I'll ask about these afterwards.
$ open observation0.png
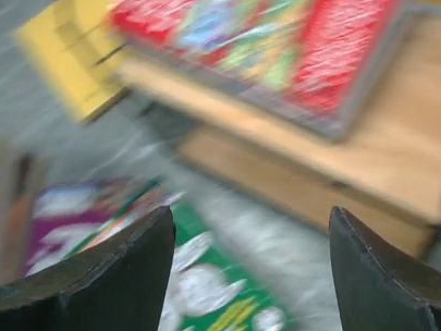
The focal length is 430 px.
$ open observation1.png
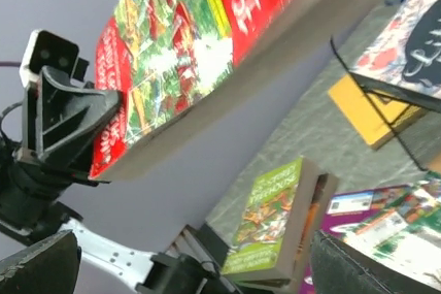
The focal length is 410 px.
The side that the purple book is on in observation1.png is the right.
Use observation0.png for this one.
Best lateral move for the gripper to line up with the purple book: left.
